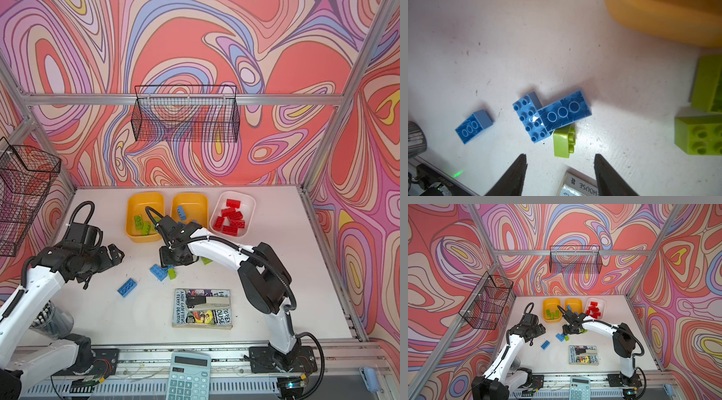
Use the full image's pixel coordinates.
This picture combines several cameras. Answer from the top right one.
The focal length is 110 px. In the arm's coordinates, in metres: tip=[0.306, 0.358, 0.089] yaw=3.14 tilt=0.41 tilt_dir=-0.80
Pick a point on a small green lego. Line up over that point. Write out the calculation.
Small green lego: pixel (563, 142)
Spot straight below the gripper: (568, 134)
Error right in the picture ≈ -0.005 m
Error up in the picture ≈ -0.009 m
Picture right, in the arm's axes = (cos(yaw), sin(yaw)) = (cos(3.14), sin(3.14)) = (-1.000, 0.002)
Picture up, in the arm's axes = (-sin(yaw), cos(yaw)) = (-0.002, -1.000)
Move = error right × picture right + error up × picture up = -0.005 × (-1.000, 0.002) + (-0.009) × (-0.002, -1.000) = (0.005, 0.009) m
New position = tip + move = (0.306, 0.358) + (0.005, 0.009) = (0.311, 0.367) m
Length of the move = √(0.005² + 0.009²) = 0.010 m
Lined up already (within 0.02 m)? 0.010 < 0.02, so yes
